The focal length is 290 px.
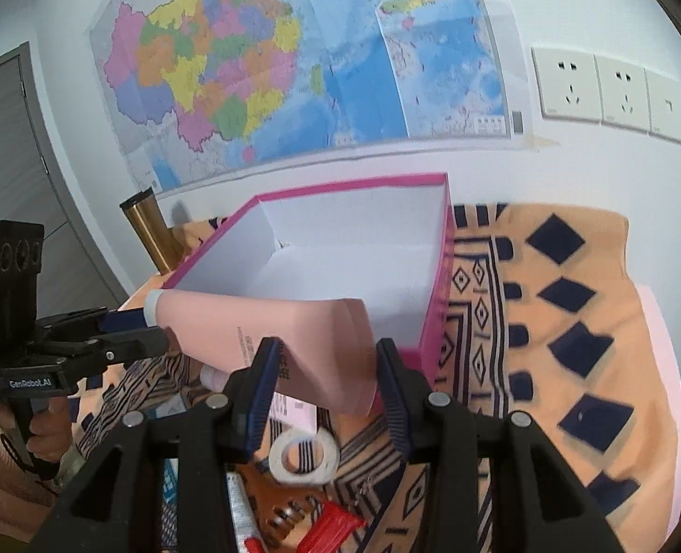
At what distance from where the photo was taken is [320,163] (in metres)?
0.412

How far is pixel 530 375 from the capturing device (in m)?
0.201

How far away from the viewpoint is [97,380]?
0.330m

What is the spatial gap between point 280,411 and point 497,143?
37.4 centimetres

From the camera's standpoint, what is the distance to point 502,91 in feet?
0.788

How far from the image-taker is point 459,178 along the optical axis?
1.105 feet

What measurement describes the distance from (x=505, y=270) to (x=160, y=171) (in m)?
0.753

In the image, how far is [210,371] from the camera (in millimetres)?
270

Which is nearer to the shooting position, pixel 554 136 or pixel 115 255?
pixel 554 136

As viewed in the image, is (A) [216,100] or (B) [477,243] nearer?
(B) [477,243]

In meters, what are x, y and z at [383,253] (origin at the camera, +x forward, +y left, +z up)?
(0.395, -0.060, 0.032)

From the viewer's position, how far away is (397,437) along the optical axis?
76 millimetres

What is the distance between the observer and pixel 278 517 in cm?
15.2

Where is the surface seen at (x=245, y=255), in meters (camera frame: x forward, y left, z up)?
(0.419, 0.143, 0.033)

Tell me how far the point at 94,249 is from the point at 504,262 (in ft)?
5.475

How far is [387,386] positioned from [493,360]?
7.54 inches

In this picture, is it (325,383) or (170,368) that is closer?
(325,383)

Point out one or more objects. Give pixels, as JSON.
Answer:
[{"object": "box", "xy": [437, 317]}]
